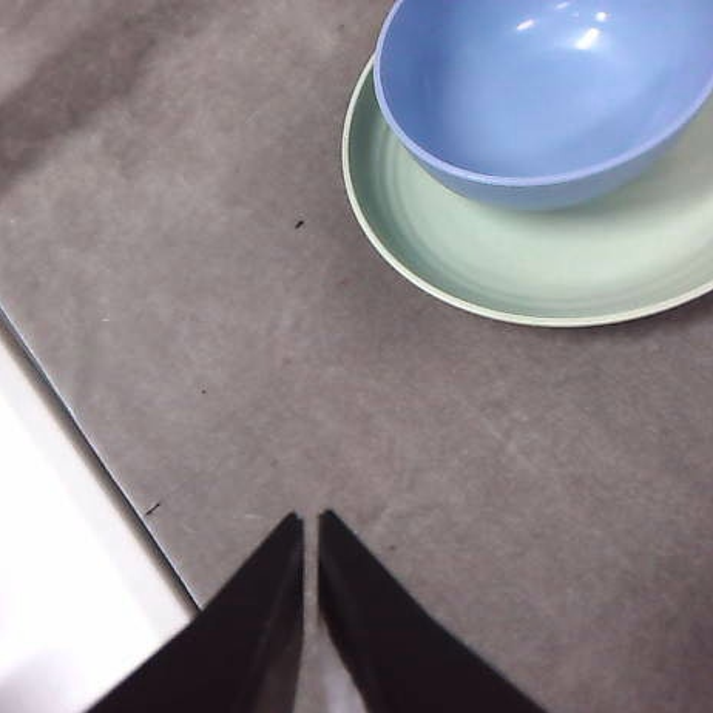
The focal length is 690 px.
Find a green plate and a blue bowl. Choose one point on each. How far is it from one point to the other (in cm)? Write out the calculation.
Green plate: pixel (636, 253), depth ≈ 29.6 cm
Blue bowl: pixel (533, 104), depth ≈ 32.5 cm
Gap in the image plane ≈ 8.2 cm
Depth gap = 32.5 - 29.6 = 2.9 cm
Total distance = sqrt(gap in the image plane^2 + depth gap^2) = sqrt(8.2^2 + 2.9^2) = 8.7 cm
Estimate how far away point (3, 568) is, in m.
0.342
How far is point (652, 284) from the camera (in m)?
0.283
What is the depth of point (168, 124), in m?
0.408
